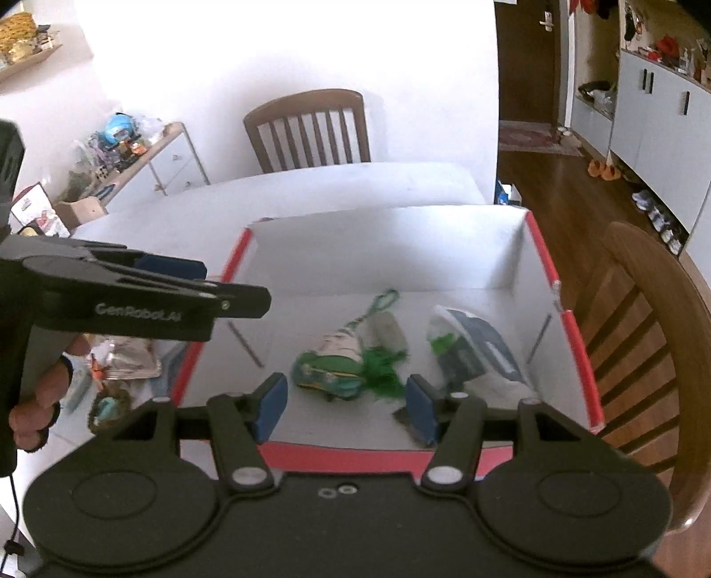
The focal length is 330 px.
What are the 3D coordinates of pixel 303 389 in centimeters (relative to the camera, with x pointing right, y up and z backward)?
(-4.4, -8.3, -31.2)

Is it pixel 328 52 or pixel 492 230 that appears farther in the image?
pixel 328 52

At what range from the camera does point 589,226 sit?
1.463 meters

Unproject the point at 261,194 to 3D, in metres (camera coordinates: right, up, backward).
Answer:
(-0.166, 0.210, -0.595)

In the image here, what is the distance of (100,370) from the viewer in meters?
0.341

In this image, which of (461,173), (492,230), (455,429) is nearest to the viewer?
(455,429)

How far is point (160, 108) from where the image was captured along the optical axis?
109.0 cm

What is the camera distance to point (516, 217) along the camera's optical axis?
0.278 metres

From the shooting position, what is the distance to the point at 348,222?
0.313 metres

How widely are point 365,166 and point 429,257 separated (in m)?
0.339

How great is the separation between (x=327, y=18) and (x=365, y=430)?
1.249 metres

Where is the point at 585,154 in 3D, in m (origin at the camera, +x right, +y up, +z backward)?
(1.882, 1.191, -1.939)

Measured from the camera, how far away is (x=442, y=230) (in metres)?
0.306

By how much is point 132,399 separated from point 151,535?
0.396 metres

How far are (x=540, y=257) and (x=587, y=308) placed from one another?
1.244 ft

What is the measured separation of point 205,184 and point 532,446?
1596 mm

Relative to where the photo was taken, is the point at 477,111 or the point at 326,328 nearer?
the point at 326,328

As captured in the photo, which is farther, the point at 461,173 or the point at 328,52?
the point at 328,52

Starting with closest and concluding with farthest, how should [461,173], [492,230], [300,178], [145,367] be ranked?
[492,230] < [145,367] < [461,173] < [300,178]

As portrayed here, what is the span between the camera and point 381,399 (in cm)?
29.2

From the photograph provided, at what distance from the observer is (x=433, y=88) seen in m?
1.021

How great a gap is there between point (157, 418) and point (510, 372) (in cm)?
22.0

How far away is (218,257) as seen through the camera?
0.489 meters
